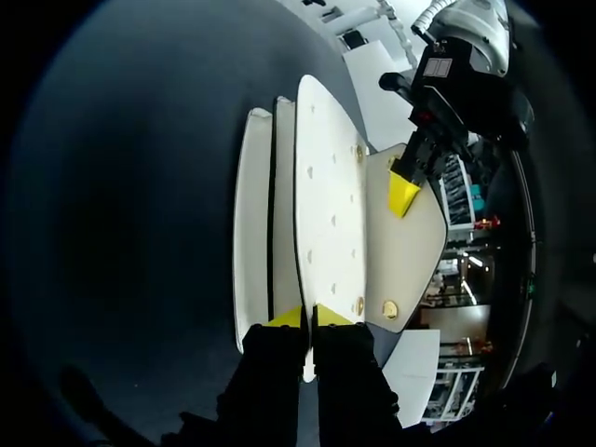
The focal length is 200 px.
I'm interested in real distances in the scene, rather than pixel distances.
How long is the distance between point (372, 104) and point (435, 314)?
417.7 centimetres

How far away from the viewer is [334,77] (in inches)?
13.19

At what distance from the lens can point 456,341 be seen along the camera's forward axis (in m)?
1.969

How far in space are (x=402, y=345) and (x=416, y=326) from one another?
12.753ft

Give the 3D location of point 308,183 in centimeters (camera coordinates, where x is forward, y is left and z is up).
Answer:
(11.3, 0.0, 2.8)

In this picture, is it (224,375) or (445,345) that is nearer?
(224,375)

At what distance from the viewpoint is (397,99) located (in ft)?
1.181

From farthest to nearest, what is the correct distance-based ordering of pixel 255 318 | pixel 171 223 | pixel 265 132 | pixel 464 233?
1. pixel 464 233
2. pixel 265 132
3. pixel 255 318
4. pixel 171 223

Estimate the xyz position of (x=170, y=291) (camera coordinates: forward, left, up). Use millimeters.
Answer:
(90, 79, -35)

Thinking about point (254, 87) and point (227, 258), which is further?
point (254, 87)

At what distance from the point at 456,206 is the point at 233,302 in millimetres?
2611

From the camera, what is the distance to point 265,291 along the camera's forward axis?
0.125m

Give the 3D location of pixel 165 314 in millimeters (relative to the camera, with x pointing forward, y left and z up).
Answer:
(84, 82, -48)

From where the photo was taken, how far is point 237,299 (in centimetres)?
12.2

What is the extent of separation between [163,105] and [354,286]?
205 mm

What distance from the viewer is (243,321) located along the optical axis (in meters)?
0.121

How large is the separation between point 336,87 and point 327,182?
1.098 ft

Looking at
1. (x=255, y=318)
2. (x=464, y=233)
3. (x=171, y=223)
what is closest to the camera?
(x=171, y=223)

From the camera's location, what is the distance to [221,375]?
0.102m

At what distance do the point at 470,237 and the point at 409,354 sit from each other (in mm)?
2245

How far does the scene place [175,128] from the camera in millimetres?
96

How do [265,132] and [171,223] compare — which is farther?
[265,132]

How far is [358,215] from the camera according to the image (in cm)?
17.9
